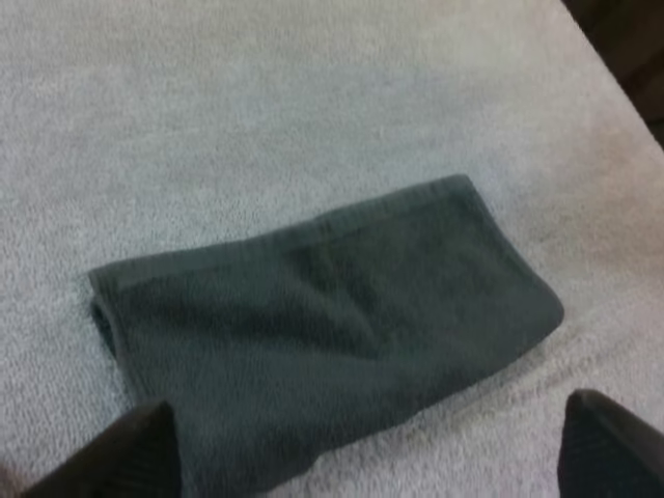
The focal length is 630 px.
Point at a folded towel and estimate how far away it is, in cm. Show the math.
Pixel: (332, 332)
Endpoints: (285, 228), (387, 427)
Size in the image = sqrt((387 - 285)**2 + (427 - 228)**2) = 224 px
Real size ~ 13.1 cm
Depth = focal length * real size / size in the image = 630 * 13.1 / 224 = 36.8 cm
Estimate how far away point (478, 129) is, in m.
0.495
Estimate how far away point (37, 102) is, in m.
0.349
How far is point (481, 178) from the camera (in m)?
0.474
